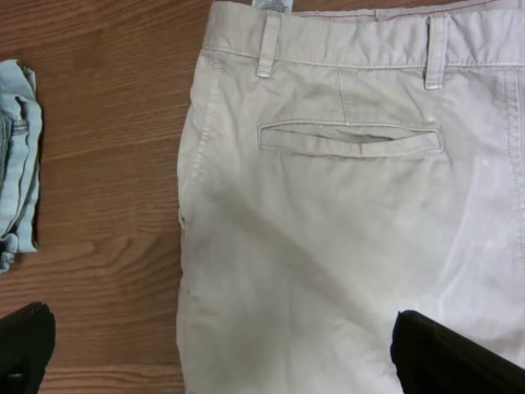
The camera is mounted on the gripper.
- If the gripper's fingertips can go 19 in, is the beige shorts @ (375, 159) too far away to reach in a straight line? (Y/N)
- N.
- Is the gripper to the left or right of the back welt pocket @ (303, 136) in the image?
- Left.
